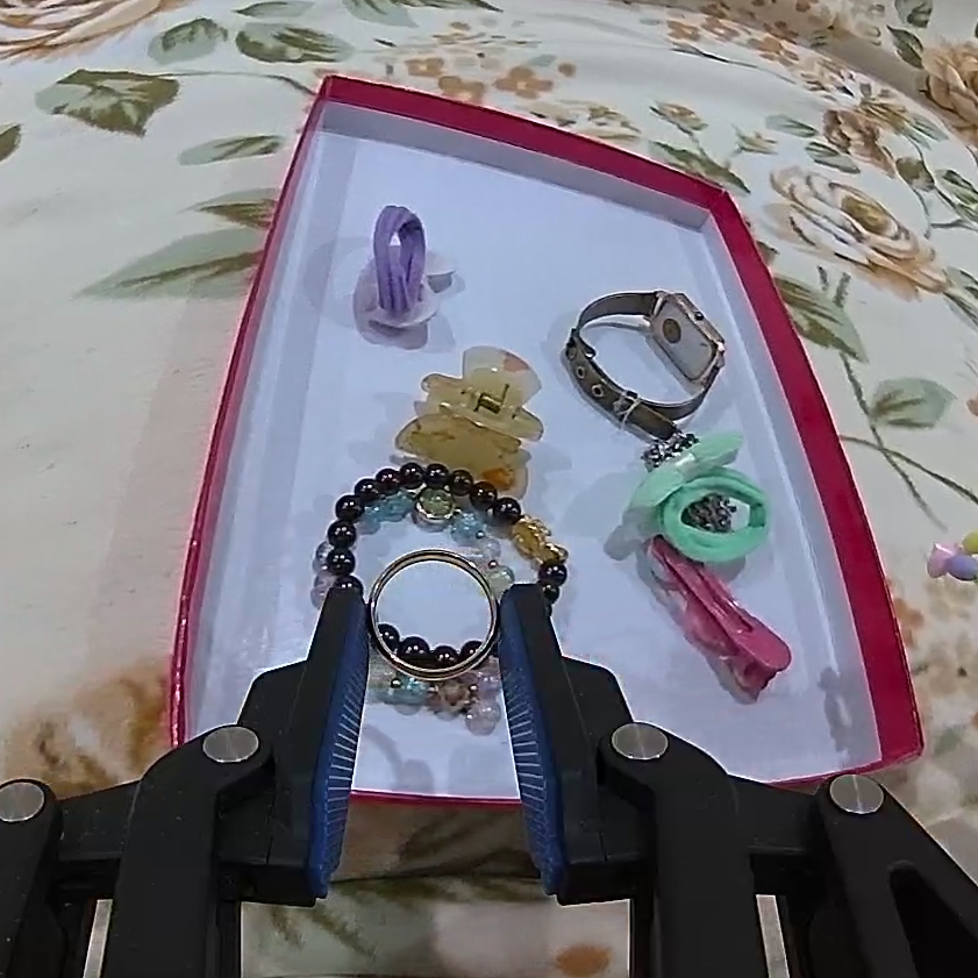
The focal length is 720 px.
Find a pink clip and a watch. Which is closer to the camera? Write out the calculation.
Pink clip: at (715, 619), depth ~ 20.0 cm
Watch: at (684, 336), depth ~ 27.2 cm
Depths: 20.0 < 27.2
Closer to the camera: pink clip
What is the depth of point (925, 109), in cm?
55.5
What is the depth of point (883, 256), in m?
0.38
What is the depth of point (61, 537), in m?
0.18
